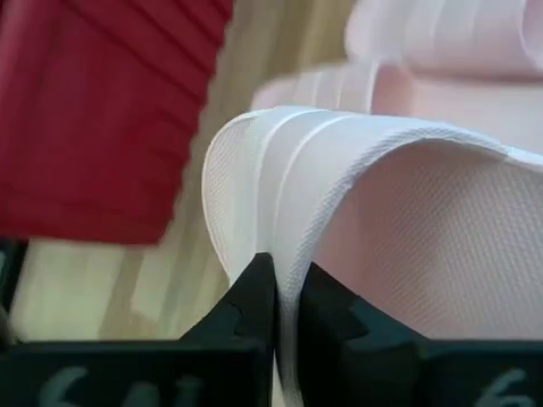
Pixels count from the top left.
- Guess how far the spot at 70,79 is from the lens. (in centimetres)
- 23.2 cm
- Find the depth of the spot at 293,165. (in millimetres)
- 108 mm
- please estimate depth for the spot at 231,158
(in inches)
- 6.8 in
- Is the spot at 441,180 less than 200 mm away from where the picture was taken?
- yes
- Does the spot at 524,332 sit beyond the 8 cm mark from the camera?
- yes
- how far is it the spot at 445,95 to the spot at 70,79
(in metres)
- 0.247 m
